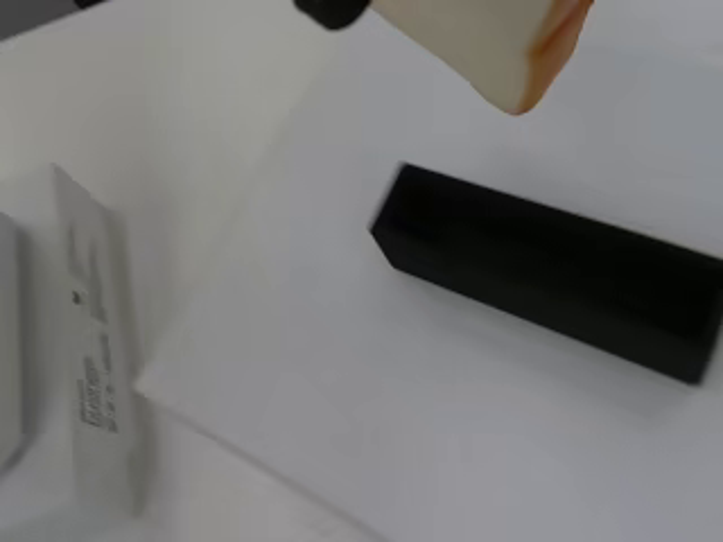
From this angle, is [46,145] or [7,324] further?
[46,145]

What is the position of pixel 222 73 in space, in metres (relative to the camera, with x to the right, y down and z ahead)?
(-0.107, -0.149, 0.518)

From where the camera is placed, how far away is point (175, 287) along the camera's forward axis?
17.47 inches

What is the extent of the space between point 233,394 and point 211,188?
151 mm

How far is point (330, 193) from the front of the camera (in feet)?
1.444

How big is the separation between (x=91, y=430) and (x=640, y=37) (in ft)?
1.269

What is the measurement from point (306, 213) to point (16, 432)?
20.3 cm

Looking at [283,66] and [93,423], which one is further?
[283,66]

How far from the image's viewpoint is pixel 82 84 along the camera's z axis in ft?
1.829

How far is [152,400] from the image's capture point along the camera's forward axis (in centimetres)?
41.2

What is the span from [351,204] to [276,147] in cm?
7.9

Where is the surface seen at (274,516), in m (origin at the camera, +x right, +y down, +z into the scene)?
(-0.047, 0.128, 0.360)

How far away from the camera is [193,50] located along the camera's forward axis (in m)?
0.538

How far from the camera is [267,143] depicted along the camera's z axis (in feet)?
1.559

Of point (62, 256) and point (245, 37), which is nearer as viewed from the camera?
point (62, 256)

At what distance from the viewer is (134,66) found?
0.550m

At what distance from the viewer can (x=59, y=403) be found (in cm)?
36.2

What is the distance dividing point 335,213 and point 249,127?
10.6 centimetres

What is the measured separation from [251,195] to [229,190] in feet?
0.061

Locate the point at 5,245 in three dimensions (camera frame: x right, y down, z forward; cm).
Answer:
(-20.7, -1.5, 39.9)

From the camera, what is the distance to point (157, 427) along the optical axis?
1.324 ft
